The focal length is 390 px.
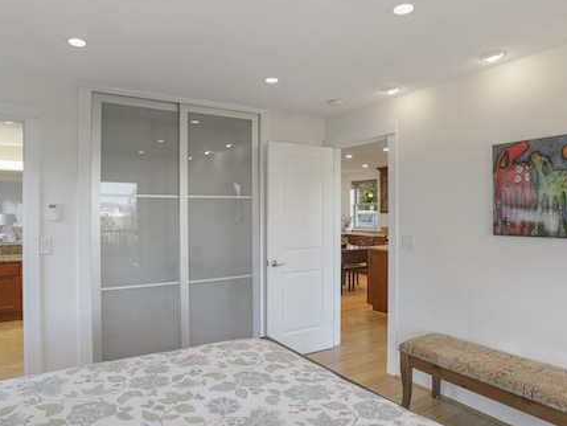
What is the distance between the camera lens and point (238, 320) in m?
3.79

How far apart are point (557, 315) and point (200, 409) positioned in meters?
2.20

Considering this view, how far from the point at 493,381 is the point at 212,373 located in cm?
163

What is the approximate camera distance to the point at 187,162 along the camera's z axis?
3.47 meters

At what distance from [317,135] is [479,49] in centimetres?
199

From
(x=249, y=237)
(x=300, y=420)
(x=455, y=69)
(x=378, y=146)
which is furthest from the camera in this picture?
(x=378, y=146)

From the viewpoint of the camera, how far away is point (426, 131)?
3.19 meters

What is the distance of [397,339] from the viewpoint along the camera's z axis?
11.2ft

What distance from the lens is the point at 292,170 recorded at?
3.89 meters

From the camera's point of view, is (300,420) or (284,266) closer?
(300,420)

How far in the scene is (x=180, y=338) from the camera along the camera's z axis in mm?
3451

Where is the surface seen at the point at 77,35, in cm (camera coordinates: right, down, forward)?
(-118, -102, 217)

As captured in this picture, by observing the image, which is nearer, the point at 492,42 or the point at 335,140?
the point at 492,42

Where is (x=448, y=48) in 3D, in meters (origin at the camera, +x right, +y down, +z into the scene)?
(1.01, -1.01, 2.43)

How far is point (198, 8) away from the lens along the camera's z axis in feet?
6.28

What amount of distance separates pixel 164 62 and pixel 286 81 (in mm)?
925

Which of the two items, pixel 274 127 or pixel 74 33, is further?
pixel 274 127

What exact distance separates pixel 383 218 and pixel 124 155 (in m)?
7.03

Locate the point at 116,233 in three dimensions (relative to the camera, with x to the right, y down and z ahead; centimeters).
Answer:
(-139, 17, 317)

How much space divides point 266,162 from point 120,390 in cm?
259

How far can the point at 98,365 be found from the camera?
6.13ft

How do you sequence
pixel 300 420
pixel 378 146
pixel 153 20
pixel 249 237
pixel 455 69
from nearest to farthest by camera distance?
pixel 300 420 < pixel 153 20 < pixel 455 69 < pixel 249 237 < pixel 378 146

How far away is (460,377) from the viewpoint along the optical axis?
8.15 ft
